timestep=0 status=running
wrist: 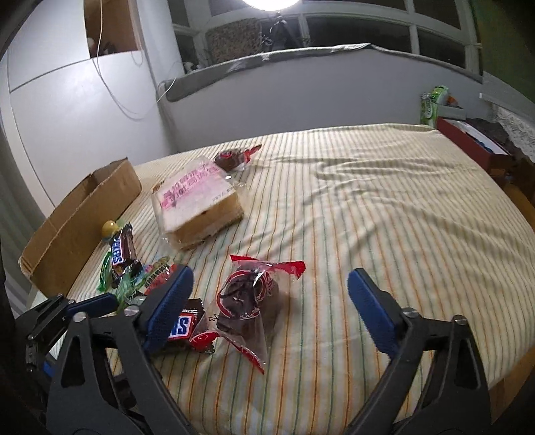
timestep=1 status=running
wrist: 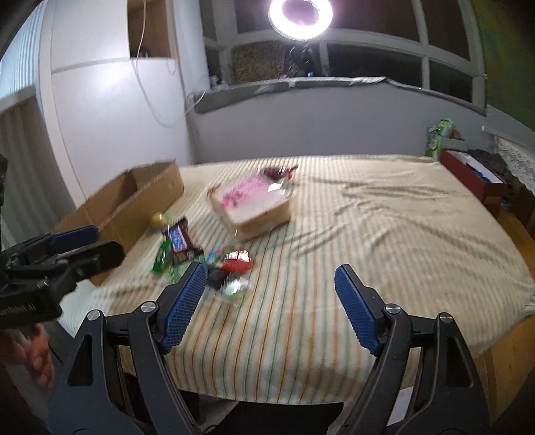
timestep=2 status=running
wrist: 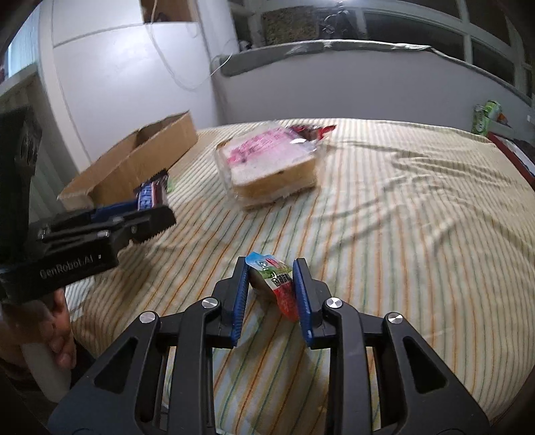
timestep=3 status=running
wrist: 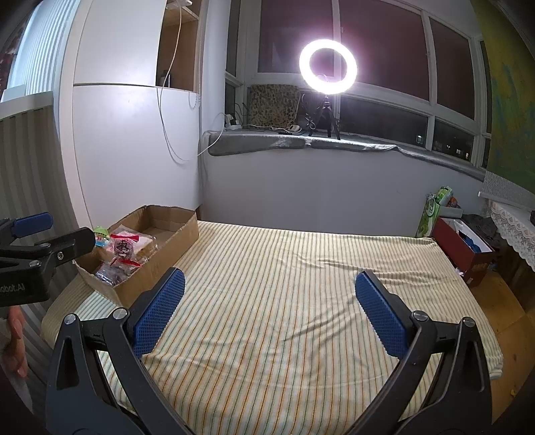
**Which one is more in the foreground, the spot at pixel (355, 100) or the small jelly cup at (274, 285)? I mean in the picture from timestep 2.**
The small jelly cup at (274, 285)

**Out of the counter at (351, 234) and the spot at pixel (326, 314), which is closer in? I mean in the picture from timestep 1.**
The spot at pixel (326, 314)

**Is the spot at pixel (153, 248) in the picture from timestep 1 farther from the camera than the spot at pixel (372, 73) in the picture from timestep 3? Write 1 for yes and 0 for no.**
0

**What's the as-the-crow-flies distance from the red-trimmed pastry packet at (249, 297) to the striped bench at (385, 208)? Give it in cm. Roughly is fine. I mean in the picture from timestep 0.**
15 centimetres

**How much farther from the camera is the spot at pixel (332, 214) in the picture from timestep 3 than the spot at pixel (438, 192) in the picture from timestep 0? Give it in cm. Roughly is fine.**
72 centimetres

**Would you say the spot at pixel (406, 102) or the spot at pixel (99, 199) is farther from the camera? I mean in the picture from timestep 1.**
The spot at pixel (406, 102)

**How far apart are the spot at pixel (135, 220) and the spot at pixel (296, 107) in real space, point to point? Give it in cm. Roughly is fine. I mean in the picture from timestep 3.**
128 centimetres

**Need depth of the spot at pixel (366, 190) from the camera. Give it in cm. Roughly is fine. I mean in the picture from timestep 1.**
30 centimetres

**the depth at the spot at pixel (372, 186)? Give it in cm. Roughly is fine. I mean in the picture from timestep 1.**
31 centimetres

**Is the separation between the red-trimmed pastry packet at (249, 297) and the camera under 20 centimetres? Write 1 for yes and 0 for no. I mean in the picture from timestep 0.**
1

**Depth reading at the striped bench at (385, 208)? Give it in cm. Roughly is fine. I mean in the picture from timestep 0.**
17 centimetres

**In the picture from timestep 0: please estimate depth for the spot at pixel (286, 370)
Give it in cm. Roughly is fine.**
9 centimetres

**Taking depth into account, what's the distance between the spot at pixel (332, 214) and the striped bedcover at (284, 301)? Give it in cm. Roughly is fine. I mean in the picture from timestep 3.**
66 centimetres

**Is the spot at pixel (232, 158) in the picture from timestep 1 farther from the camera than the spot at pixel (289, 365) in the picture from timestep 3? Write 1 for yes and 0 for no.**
1

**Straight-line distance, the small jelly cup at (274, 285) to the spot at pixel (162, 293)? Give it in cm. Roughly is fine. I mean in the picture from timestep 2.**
9 centimetres

